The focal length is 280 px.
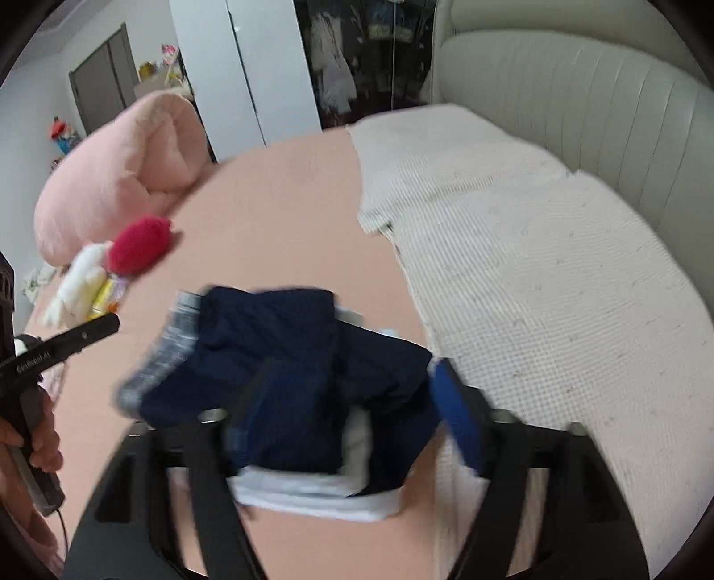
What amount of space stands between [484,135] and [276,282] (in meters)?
0.575

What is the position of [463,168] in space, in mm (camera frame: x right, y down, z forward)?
(192, -224, 434)

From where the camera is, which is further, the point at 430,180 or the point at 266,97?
the point at 266,97

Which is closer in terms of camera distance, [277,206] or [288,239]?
[288,239]

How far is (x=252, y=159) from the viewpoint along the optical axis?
85.2cm

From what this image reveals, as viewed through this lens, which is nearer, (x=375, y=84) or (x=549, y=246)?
(x=549, y=246)

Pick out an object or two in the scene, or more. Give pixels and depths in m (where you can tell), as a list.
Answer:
- navy shorts [286, 357]
- cream waffle blanket [513, 268]: 0.273 m
- rolled pink blanket [121, 170]
- red plush toy [139, 246]: 0.468 m

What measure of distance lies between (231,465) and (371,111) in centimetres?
199.9

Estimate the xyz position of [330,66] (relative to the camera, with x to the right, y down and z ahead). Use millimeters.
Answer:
(-171, -1452, 1319)

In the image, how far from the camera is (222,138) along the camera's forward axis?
60.15 inches

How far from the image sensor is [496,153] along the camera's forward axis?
0.437 metres

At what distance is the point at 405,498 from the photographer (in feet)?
0.600

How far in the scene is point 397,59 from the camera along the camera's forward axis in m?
1.311

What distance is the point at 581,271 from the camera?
229 mm

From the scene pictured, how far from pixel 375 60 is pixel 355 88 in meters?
0.245

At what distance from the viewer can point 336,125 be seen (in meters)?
1.650

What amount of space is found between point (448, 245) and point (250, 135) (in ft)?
5.887

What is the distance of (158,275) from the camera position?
18.41 inches
